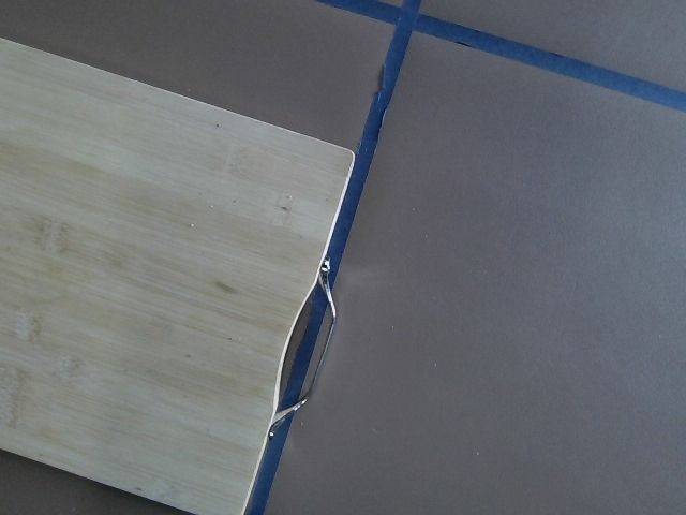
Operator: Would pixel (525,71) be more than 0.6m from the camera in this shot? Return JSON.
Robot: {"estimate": false}
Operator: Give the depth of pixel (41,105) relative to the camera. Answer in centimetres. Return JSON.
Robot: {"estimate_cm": 29.5}
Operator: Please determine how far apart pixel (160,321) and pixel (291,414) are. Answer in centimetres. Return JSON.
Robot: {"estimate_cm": 10.0}
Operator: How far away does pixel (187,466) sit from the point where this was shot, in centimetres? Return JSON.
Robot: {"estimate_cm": 31.1}
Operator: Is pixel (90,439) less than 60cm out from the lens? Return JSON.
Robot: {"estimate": true}
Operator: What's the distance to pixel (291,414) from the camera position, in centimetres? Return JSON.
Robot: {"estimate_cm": 31.4}
